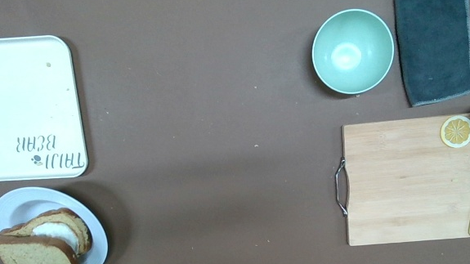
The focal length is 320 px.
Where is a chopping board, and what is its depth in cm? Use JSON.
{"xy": [411, 184], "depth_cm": 59.5}
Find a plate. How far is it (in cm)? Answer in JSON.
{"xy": [42, 146], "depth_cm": 61.5}
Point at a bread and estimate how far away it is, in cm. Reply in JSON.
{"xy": [35, 261], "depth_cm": 57.4}
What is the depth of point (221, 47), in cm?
57.1
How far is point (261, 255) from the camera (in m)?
0.642
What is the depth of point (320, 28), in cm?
55.9
